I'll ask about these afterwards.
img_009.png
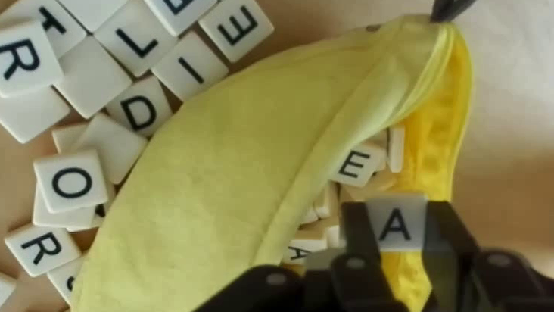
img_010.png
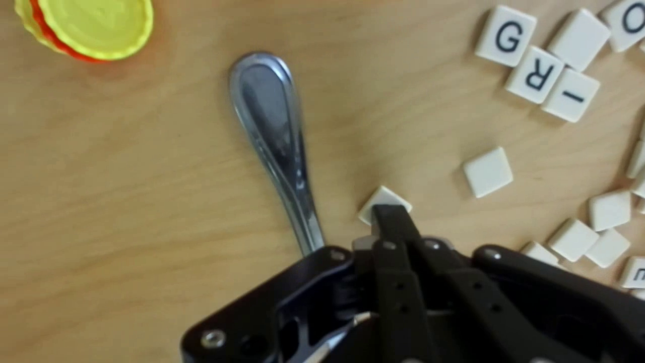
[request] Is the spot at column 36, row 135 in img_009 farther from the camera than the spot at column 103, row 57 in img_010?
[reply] yes
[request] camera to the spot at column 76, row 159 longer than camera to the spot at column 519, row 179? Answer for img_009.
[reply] no
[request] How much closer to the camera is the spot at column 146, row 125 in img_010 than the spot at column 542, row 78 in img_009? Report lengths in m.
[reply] 0.079
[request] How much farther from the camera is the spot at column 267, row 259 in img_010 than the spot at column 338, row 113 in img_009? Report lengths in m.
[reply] 0.024
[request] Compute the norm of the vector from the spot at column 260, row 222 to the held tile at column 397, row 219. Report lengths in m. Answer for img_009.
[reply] 0.042
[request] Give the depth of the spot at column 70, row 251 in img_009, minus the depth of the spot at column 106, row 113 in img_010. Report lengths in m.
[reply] 0.047
